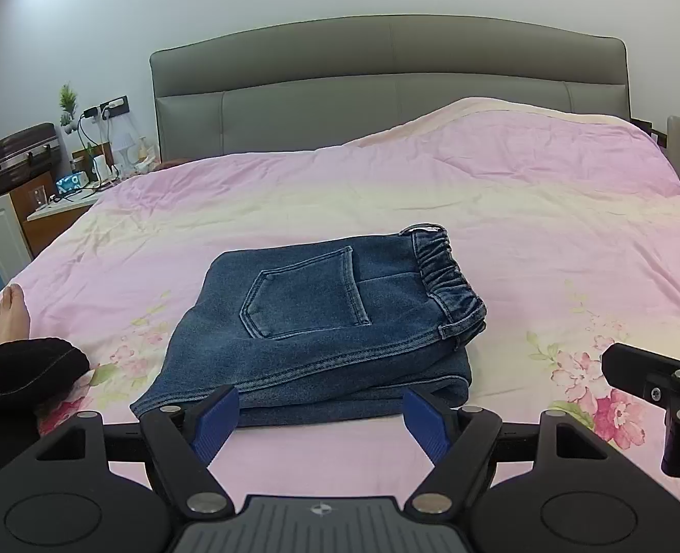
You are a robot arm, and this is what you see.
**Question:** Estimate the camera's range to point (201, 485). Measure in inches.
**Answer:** 2.4 inches

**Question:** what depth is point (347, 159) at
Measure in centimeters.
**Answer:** 99.9 centimeters

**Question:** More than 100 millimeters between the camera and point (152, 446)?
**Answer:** No

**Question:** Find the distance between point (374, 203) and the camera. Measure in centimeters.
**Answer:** 76.4 centimeters

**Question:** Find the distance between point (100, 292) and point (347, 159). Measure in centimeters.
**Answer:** 69.7 centimeters

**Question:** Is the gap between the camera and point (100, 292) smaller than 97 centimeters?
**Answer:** Yes

